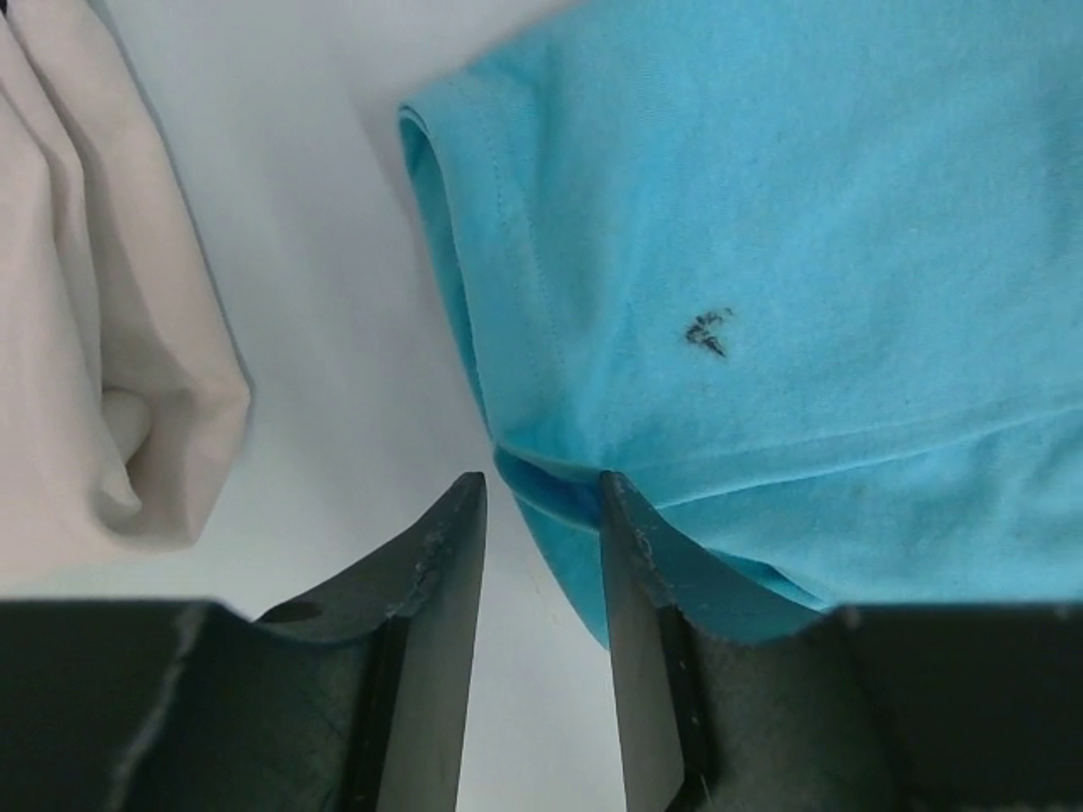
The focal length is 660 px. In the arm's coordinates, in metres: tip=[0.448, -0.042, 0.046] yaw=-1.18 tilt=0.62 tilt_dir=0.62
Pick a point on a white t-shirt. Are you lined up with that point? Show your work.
White t-shirt: at (85, 339)
Spot straight below the gripper: (551, 462)
Error right in the image ≈ -0.107 m
Error up in the image ≈ 0.033 m
Image right, in the arm's axes = (cos(yaw), sin(yaw)) = (cos(-1.18), sin(-1.18)) = (0.381, -0.925)
Image up, in the arm's axes = (-sin(yaw), cos(yaw)) = (0.925, 0.381)
Move = error right × image right + error up × image up = -0.107 × (0.381, -0.925) + 0.033 × (0.925, 0.381) = (-0.010, 0.112) m
New position = tip + move = (0.448, -0.042) + (-0.010, 0.112) = (0.438, 0.070) m
Distance to move = √((-0.010)² + 0.112²) = 0.112 m
Lined up (within 0.02 m)? 0.112 ≥ 0.02, so no
